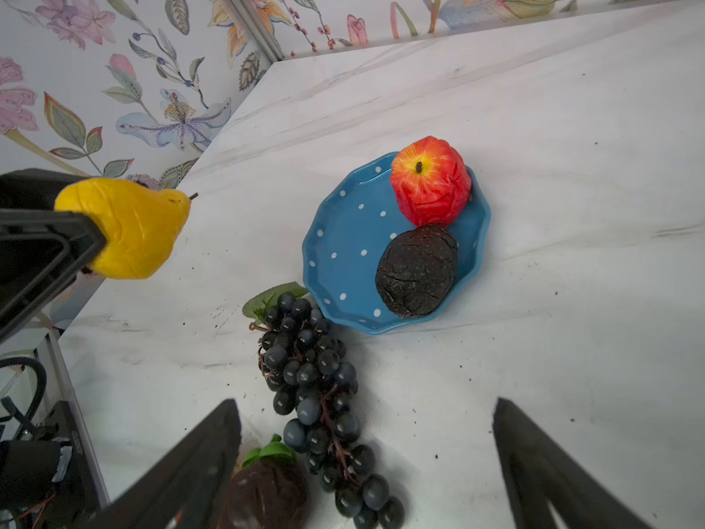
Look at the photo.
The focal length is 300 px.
Point [620, 160] appears at a camera distance of 24.1 centimetres.
Taking depth into account, point [681, 206] and point [373, 57] are 47.4 centimetres apart.
The image puts point [373, 57] at a depth of 50.9 centimetres.
The estimated depth of point [634, 278] from the camera is 20.3 centimetres.
Between point [110, 329] and point [681, 206], the one that lies farther from the camera is point [110, 329].
Of point [628, 32] and point [47, 192], the one sitting further away is point [628, 32].
